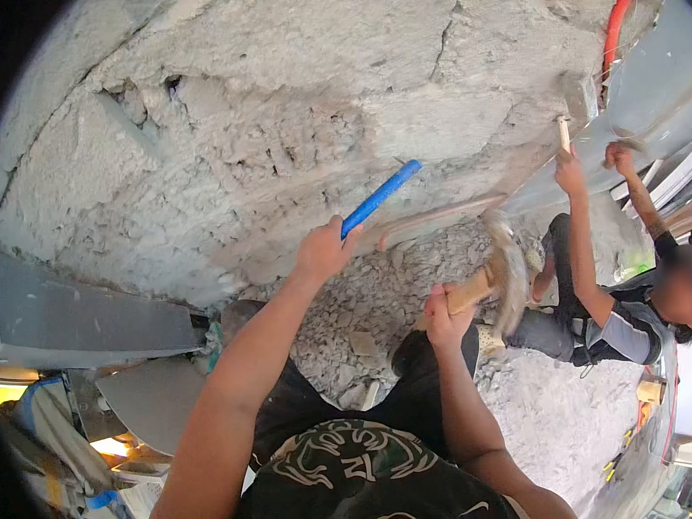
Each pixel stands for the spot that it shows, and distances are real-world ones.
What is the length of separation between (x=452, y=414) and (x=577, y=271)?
1.600 ft

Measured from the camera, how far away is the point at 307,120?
381 mm

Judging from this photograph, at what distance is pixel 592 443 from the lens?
0.84 m

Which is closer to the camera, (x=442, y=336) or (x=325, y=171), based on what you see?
(x=442, y=336)

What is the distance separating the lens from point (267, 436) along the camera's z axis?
1.390 ft

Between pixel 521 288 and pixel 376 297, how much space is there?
2.834ft

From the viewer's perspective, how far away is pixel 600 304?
0.44 metres

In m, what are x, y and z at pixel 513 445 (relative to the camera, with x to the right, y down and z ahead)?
(0.852, 0.990, 0.934)

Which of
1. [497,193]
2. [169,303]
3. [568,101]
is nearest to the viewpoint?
[568,101]

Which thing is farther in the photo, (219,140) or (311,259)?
(311,259)

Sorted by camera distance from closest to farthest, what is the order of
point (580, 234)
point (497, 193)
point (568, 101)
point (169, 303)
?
point (568, 101) < point (580, 234) < point (169, 303) < point (497, 193)

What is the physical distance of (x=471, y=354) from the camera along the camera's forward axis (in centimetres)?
52.6

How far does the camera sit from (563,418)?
938 mm

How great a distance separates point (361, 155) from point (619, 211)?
2.31m

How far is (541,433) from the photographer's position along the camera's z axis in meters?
0.93

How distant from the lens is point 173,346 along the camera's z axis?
829 mm

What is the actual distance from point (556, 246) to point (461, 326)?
87.0cm

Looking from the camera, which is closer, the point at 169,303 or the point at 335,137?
the point at 335,137

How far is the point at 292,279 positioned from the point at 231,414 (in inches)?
9.04

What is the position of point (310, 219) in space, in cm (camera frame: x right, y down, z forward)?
(-9.9, -11.2, 73.5)

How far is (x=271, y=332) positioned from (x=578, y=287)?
0.71 m

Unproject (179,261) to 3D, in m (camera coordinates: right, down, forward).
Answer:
(-0.501, -0.002, 0.681)

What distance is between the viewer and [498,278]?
238mm
